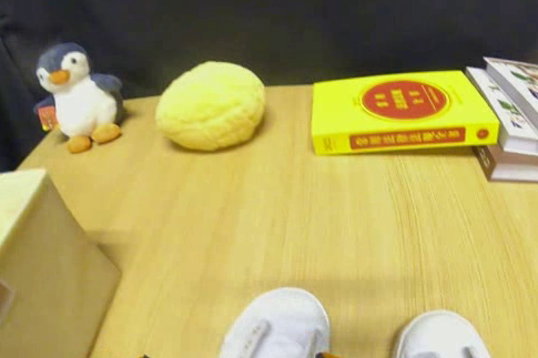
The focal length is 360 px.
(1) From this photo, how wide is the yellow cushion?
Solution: about 15.6cm
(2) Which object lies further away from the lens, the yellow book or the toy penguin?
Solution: the toy penguin
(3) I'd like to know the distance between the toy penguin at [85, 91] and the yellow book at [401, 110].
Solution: about 51.7cm
